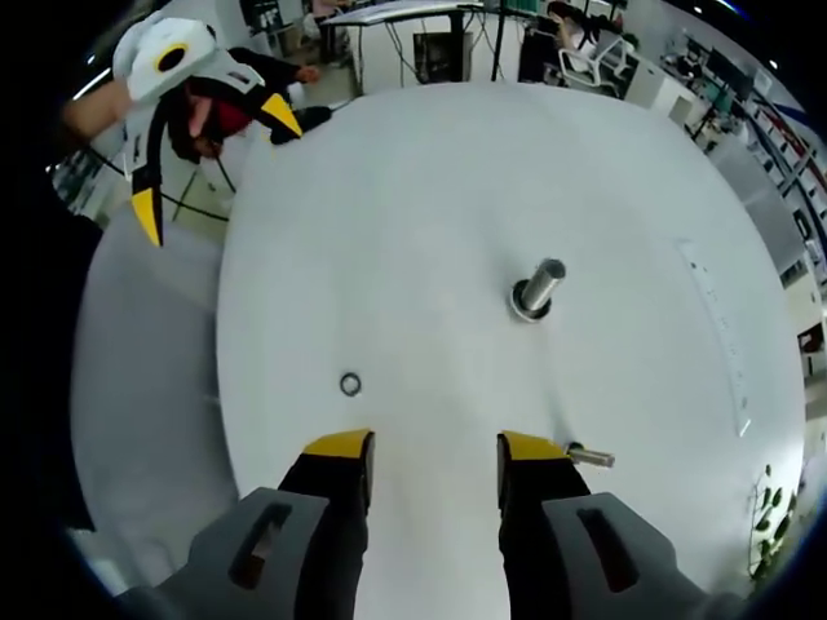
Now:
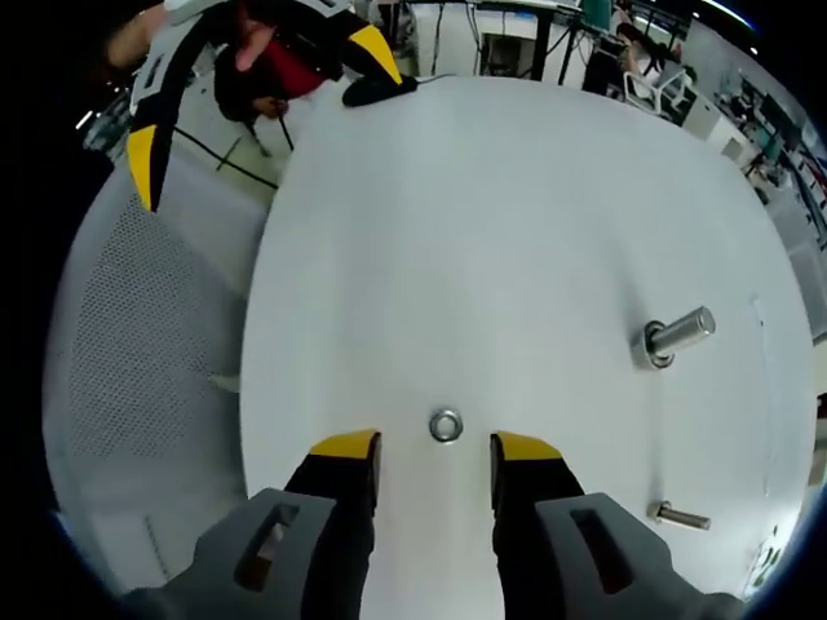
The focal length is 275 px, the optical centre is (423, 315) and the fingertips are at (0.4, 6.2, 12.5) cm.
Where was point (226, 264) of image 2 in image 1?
[196, 296]
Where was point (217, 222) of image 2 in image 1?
[185, 263]
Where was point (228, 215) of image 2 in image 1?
[192, 255]
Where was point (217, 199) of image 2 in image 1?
[180, 244]
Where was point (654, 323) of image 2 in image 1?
[525, 282]
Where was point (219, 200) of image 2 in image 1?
[181, 245]
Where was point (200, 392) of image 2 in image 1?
[189, 406]
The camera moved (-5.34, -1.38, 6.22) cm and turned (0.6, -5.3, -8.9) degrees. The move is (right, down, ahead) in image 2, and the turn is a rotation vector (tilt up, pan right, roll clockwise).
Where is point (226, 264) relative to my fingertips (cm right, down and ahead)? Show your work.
Same point in image 1: (196, 296)
Lens distortion: too large to triangulate
Depth ≈ 18.5 cm
Right of the camera ≈ -16.5 cm
Down from the camera ≈ -4.3 cm
From the fingertips = (right, down, depth) − fingertips = (-16.5, -4.3, 18.5) − (0.4, 6.2, 12.5) = (-16.9, -10.5, 6.0) cm
Between the fingers? no
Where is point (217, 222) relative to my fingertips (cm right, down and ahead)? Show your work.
Same point in image 1: (185, 263)
Lens distortion: too large to triangulate
Depth ≈ 17.6 cm
Right of the camera ≈ -17.5 cm
Down from the camera ≈ -7.9 cm
From the fingertips = (right, down, depth) − fingertips = (-17.5, -7.9, 17.6) − (0.4, 6.2, 12.5) = (-17.9, -14.1, 5.1) cm
Between the fingers? no
